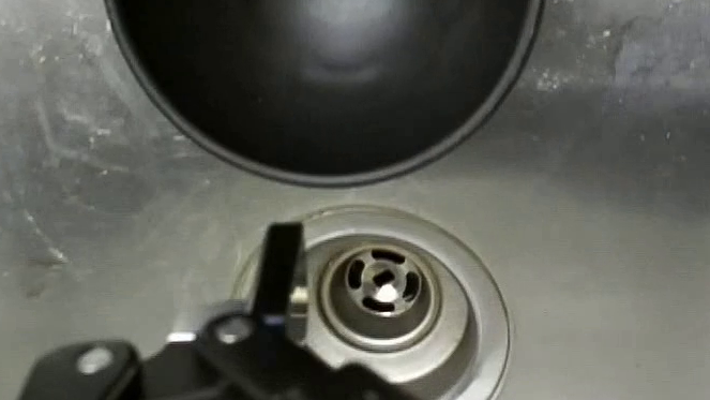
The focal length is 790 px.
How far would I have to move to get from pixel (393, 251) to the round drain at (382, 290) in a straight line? roughly 0.8 in
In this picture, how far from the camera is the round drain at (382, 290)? roughly 12.3 in
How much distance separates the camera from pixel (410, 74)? roughly 9.8 in
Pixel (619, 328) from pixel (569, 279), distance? roughly 1.1 in
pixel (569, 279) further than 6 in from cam yes
